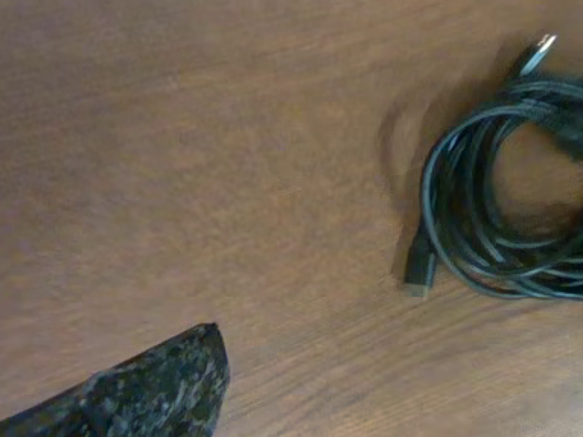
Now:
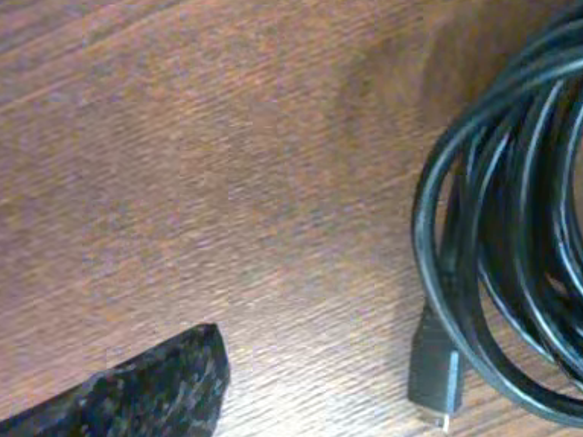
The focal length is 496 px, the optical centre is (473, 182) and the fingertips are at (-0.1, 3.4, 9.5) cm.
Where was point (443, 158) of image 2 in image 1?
[435, 155]
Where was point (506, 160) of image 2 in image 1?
[463, 156]
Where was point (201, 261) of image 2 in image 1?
[294, 206]
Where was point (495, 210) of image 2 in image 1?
[457, 181]
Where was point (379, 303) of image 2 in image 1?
[390, 234]
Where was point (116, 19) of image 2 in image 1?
[277, 80]
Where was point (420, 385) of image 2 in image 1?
[413, 273]
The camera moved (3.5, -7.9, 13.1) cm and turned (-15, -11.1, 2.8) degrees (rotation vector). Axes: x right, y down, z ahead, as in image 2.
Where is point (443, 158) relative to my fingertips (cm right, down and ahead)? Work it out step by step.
Same point in image 1: (435, 155)
Lens distortion: small
With the camera's turn undone = (435, 155) rotated by (15, 11.1, -2.8) degrees = (528, 19)
Parallax in y = 19 − 158 = -139 px
Pixels from centre = 19 − 182 = -163 px
Depth = (focal length × move down − pixels from centre × move ahead) ÷ parallax = (496 × (-7.9) − (-163) × 13.1) ÷ (-139) = (-3918.4 − (-2135.3)) ÷ (-139) = -1783.1 ÷ (-139) = 12.8 cm
Right of the camera = (x − centre x) × depth ÷ focal length = (443 − 473) × 12.8 ÷ 496 = -0.8 cm
Down from the camera = (y − centre y) × depth ÷ focal length = (158 − 182) × 12.8 ÷ 496 = -0.6 cm
From the fingertips = (right, down, depth) − fingertips = (-0.8, -0.6, 12.8) − (-0.1, 3.4, 9.5) = (-0.7, -4.0, 3.3) cm
Between the fingers? no
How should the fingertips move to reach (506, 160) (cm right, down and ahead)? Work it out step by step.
Same point in image 1: (463, 156)
Lens distortion: small
With the camera's turn undone = (463, 156) rotated by (15, 11.1, -2.8) degrees = (558, 17)
Parallax in y = 17 − 160 = -143 px
Pixels from centre = 17 − 182 = -165 px
Depth = (focal length × move down − pixels from centre × move ahead) ÷ parallax = (496 × (-7.9) − (-165) × 13.1) ÷ (-143) = (-3918.4 − (-2161.5)) ÷ (-143) = -1756.9 ÷ (-143) = 12.3 cm
Right of the camera = (x − centre x) × depth ÷ focal length = (506 − 473) × 12.3 ÷ 496 = 0.8 cm
Down from the camera = (y − centre y) × depth ÷ focal length = (160 − 182) × 12.3 ÷ 496 = -0.5 cm
From the fingertips = (right, down, depth) − fingertips = (0.8, -0.5, 12.3) − (-0.1, 3.4, 9.5) = (0.9, -3.9, 2.8) cm
Between the fingers? no
